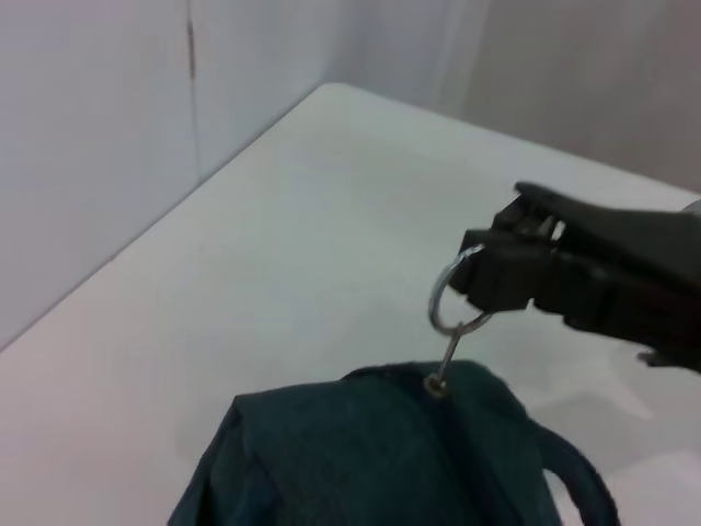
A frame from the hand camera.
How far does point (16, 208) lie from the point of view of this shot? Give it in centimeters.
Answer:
Its depth is about 40.0 centimeters.
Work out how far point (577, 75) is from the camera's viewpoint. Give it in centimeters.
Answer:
About 111.2 centimeters from the camera.
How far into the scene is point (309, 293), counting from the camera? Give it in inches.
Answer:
Its depth is about 20.3 inches.
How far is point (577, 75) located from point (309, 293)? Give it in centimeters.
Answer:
Roughly 80.0 centimeters in a straight line.
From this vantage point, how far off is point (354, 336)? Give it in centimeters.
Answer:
About 48.9 centimeters.
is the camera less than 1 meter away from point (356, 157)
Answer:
Yes.
